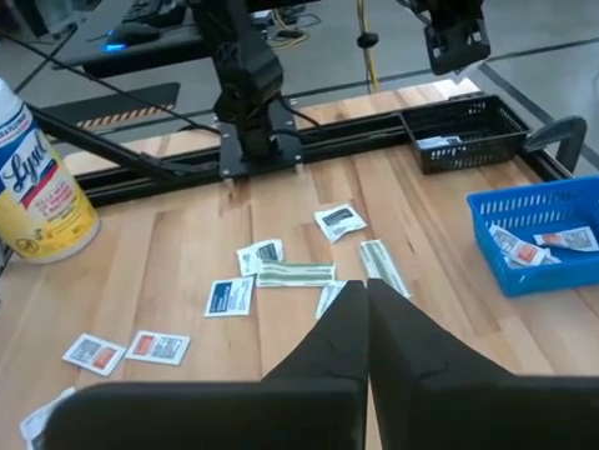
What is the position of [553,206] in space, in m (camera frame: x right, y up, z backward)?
(0.287, 0.021, -0.435)

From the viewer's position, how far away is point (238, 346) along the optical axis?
40.6 cm

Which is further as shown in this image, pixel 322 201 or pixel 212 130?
pixel 212 130

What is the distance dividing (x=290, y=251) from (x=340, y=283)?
0.263 feet

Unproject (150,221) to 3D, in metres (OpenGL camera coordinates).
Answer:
(-0.206, 0.004, -0.577)

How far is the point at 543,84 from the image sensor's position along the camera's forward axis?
2.331 metres

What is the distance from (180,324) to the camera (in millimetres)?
440

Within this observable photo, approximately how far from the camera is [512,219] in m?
0.442

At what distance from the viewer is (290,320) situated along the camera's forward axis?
419mm

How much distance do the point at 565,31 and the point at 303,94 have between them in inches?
78.73

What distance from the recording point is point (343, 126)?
642mm

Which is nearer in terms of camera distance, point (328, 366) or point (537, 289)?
point (328, 366)

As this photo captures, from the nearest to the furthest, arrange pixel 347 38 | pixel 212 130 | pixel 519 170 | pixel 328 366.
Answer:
pixel 328 366
pixel 519 170
pixel 212 130
pixel 347 38

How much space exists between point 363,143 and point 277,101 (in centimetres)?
16.4

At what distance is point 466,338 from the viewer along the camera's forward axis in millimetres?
369

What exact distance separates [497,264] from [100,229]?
1.690ft

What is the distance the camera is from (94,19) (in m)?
1.172
